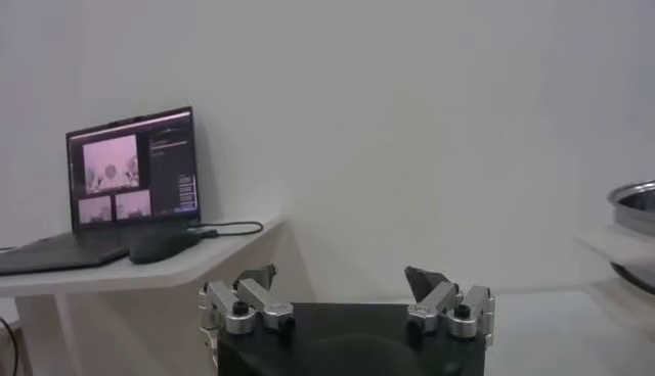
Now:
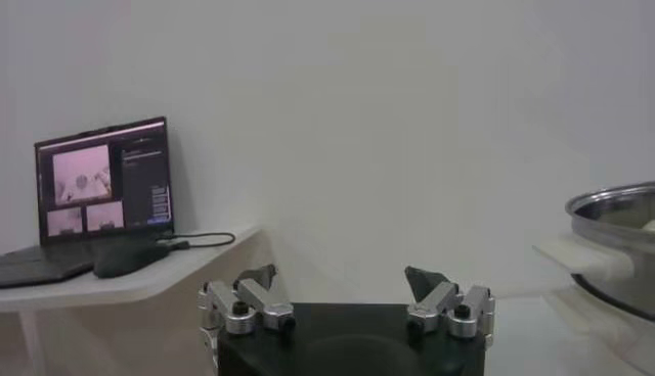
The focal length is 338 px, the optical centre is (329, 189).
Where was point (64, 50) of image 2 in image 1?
[93, 42]
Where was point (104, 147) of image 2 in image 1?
[132, 137]
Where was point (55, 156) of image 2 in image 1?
[85, 146]
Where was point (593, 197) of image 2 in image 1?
[637, 188]
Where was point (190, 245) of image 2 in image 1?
[219, 234]
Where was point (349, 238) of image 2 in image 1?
[374, 229]
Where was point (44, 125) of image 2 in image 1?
[74, 115]
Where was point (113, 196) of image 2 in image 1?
[140, 185]
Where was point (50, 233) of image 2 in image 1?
[82, 220]
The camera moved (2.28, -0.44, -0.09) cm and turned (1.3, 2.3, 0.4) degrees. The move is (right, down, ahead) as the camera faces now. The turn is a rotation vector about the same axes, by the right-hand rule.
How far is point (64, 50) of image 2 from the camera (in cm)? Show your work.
Same point in image 1: (93, 42)
Lens distortion: small
Corrected for the turn = (93, 42) rotated by (-1.3, -2.3, -0.4) degrees = (74, 49)
Parallax in x = 74 - 64 = 10 px
Pixels from centre = 74 - 329 = -255 px
Depth = (focal length · move right - pixels from centre · move ahead) / parallax = (338 · 2.28 - (-255) · (-0.09)) / 10 = (770.64 - 22.95) / 10 = 747.69 / 10 = 74.8 cm
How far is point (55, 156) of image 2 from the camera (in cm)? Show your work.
Same point in image 1: (85, 146)
Lens distortion: small
Corrected for the turn = (85, 146) rotated by (-1.3, -2.3, -0.4) degrees = (64, 154)
Parallax in x = 64 - 55 = 9 px, too small to triangulate
Estimated depth ≈ 75.3 cm
